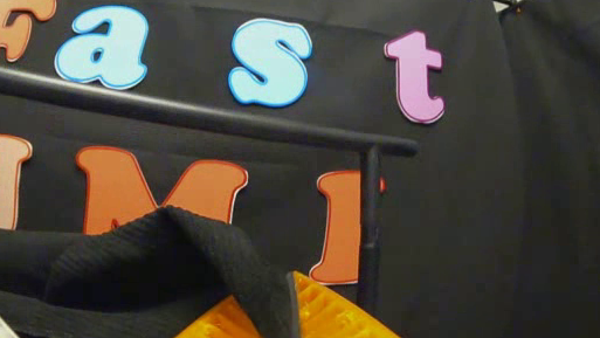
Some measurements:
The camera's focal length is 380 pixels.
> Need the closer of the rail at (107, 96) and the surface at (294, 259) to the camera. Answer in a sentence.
The rail at (107, 96) sits closer.
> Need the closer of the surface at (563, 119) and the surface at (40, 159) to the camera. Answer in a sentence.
The surface at (40, 159) sits closer.
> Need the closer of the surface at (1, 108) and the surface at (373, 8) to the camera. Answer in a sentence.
The surface at (1, 108) sits closer.
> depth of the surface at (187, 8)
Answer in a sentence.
The depth is 31.8 inches.
